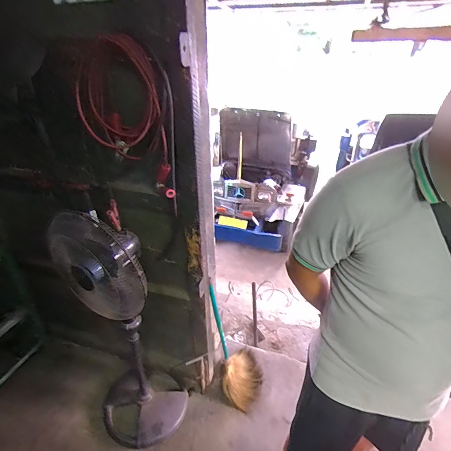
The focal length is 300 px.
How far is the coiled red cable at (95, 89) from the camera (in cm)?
100.6
